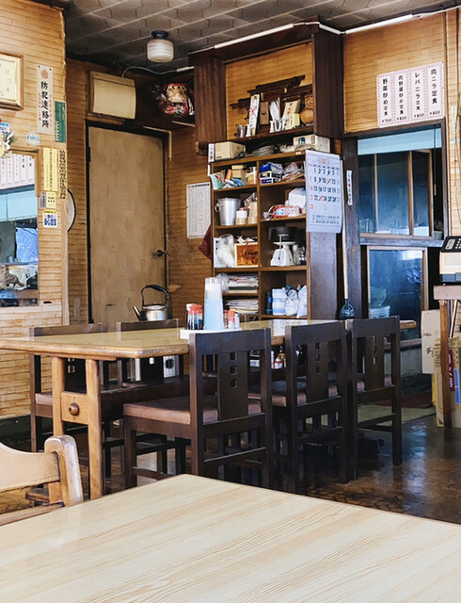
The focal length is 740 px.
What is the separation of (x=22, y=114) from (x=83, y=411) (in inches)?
119

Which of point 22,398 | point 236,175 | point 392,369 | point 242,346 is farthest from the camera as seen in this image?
point 236,175

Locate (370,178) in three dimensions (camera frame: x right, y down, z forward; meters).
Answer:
(1.34, -1.18, 7.12)

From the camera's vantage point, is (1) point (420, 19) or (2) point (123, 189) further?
(2) point (123, 189)

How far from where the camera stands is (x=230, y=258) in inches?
265

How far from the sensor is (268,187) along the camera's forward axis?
21.4 feet

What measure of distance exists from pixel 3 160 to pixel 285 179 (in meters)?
2.32

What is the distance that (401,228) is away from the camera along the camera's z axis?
24.4ft

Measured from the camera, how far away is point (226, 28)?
254 inches

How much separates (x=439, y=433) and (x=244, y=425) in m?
2.50

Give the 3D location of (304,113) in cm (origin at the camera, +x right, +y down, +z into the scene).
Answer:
(62, -159, 627)

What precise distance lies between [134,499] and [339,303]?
542cm

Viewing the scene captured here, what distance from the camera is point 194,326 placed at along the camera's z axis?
3811mm

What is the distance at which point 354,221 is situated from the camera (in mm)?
6523

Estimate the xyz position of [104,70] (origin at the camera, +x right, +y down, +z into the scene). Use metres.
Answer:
(-1.24, -2.28, 7.31)

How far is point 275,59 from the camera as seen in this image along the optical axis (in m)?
6.58

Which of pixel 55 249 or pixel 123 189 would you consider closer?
pixel 55 249

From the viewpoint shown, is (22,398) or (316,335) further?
(22,398)

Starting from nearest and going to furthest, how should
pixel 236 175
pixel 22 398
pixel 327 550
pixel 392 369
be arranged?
pixel 327 550 < pixel 392 369 < pixel 22 398 < pixel 236 175

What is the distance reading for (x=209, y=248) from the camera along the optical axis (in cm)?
721

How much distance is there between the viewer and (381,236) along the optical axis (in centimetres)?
707

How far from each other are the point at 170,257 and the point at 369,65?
2951 millimetres

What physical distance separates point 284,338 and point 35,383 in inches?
52.7
